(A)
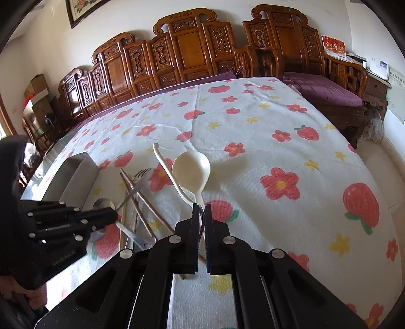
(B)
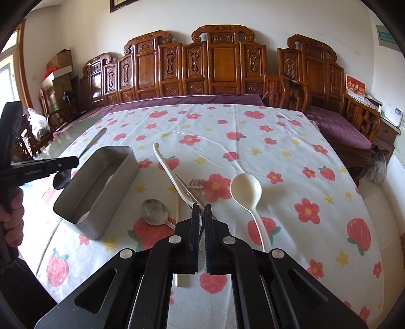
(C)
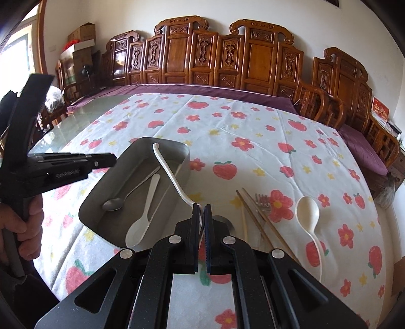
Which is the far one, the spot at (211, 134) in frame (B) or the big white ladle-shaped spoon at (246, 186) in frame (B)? spot at (211, 134) in frame (B)
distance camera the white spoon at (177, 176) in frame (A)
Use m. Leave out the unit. 0.217
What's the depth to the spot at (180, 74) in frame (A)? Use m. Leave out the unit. 1.074
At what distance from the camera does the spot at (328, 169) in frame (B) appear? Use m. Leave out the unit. 0.295
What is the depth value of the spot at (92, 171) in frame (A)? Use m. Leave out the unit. 0.280
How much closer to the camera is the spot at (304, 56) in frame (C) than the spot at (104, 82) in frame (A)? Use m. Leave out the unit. 0.322
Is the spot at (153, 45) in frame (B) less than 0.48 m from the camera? No.
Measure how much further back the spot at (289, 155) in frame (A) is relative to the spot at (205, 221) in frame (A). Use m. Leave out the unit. 0.118
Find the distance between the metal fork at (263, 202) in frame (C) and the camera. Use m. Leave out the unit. 0.259
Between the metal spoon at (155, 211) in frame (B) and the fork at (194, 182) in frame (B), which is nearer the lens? metal spoon
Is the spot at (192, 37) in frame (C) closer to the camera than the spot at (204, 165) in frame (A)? No.
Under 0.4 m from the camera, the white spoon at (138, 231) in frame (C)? Yes.
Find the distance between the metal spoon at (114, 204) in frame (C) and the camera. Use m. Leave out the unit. 0.238
